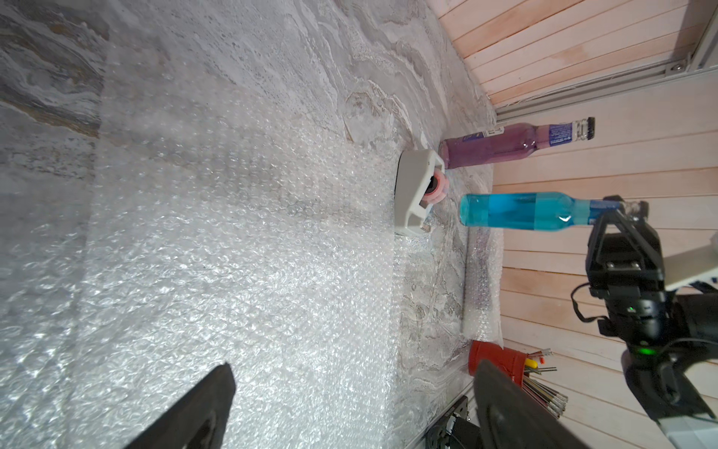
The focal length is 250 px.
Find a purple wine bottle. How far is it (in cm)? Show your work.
Position in the image: (512, 142)
Endpoints: (514, 124), (521, 158)
Span in the image = sqrt((521 - 514)^2 + (158 - 124)^2) = 35 px
Physical span ≈ 5.0 cm
Distance = focal length * physical span / span in the image = 250 * 5.0 / 35 = 35.7 cm
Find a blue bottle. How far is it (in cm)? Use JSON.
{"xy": [544, 211], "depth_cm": 34.5}
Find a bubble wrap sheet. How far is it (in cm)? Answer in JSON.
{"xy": [210, 128], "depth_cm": 19.3}
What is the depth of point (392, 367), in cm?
37.6
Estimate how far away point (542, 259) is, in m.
0.700
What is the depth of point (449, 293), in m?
0.521
